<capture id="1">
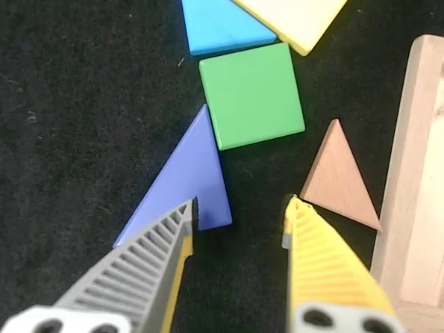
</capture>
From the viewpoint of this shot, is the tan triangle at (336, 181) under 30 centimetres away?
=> yes
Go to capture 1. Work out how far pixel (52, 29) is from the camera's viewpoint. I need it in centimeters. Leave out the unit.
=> 13.5
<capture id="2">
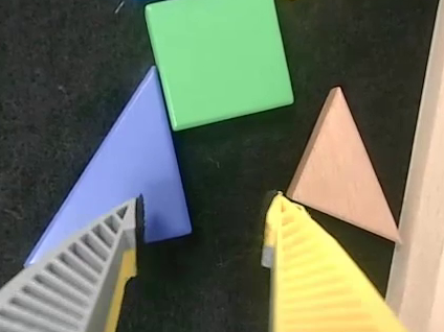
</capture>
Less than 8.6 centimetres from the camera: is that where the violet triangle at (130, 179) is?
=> no
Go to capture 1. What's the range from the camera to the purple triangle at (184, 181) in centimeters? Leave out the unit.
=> 13.1
